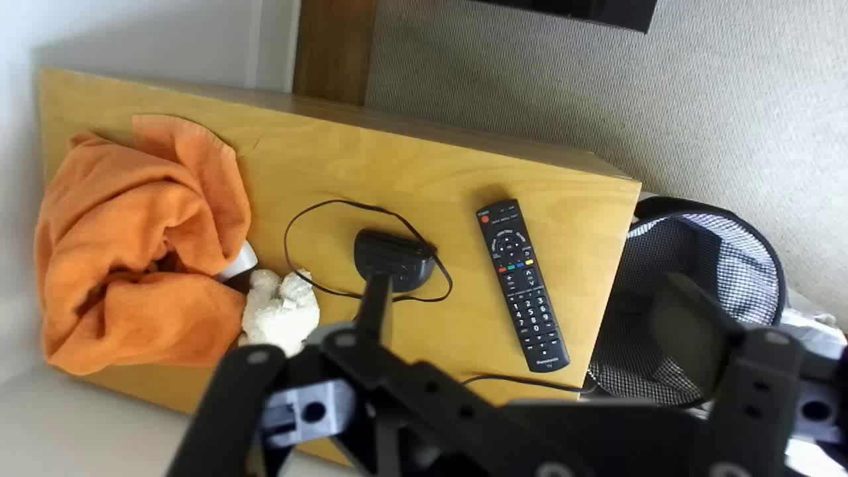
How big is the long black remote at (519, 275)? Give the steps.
True size: about 20.9 cm
Edges: (495, 203), (552, 370)
Apparent size = sqrt((552 - 495)^2 + (370 - 203)^2) = 176 px
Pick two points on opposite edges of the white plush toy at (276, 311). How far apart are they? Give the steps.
True size: about 9.1 cm
Edges: (246, 306), (318, 320)
Apparent size = sqrt((318 - 246)^2 + (320 - 306)^2) = 73 px
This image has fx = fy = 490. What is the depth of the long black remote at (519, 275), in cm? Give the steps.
Depth = focal length * true size / apparent size = 490 * 20.9 / 176 = 58.2 cm
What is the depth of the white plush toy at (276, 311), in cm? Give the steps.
Depth = focal length * true size / apparent size = 490 * 9.1 / 73 = 61.1 cm
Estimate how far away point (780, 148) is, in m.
1.15
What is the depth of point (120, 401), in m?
0.74
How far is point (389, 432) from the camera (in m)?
0.10
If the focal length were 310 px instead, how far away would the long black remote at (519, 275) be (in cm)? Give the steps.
Depth = focal length * true size / apparent size = 310 * 20.9 / 176 = 36.8 cm
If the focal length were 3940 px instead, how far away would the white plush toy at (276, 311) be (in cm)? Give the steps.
Depth = focal length * true size / apparent size = 3940 * 9.1 / 73 = 491.2 cm
